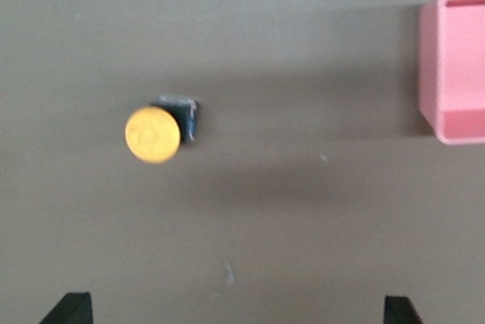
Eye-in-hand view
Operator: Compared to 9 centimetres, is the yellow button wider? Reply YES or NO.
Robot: NO
